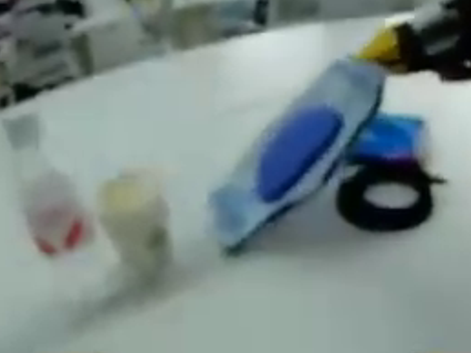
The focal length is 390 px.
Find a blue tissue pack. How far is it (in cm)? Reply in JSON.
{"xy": [302, 149], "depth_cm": 34.3}
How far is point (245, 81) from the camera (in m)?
0.813
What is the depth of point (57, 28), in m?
2.581
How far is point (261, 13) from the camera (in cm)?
264.2
